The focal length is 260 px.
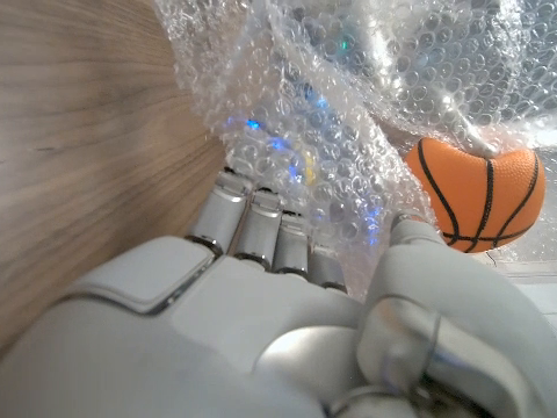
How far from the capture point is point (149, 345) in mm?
53

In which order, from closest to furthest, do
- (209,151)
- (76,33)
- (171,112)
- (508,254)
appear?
(76,33) → (171,112) → (209,151) → (508,254)

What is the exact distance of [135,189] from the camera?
165mm

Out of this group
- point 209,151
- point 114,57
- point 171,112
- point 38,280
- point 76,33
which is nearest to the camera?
point 38,280

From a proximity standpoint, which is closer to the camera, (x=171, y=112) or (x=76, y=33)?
(x=76, y=33)

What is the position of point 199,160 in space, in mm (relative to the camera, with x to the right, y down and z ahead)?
(-70, -40, 242)

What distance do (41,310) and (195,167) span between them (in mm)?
143

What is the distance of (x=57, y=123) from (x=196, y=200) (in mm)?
101

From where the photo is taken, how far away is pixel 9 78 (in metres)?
0.12

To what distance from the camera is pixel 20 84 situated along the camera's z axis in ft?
0.41

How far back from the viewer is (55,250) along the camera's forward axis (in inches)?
4.61

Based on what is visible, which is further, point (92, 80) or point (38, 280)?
point (92, 80)

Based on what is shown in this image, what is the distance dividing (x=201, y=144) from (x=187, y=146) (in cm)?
2.5

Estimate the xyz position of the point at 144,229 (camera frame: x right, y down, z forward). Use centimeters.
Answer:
(-7.9, 1.2, 16.4)

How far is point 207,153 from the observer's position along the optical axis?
0.26m

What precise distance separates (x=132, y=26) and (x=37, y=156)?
0.13 m

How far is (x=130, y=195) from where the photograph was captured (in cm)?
16.1

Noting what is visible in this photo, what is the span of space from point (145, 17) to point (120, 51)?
0.06 metres

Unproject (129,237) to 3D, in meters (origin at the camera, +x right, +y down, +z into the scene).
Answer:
(-0.081, 0.015, 0.152)

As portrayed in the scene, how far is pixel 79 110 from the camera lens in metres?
0.15

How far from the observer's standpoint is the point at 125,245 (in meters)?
0.15

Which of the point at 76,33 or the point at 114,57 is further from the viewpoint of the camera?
the point at 114,57
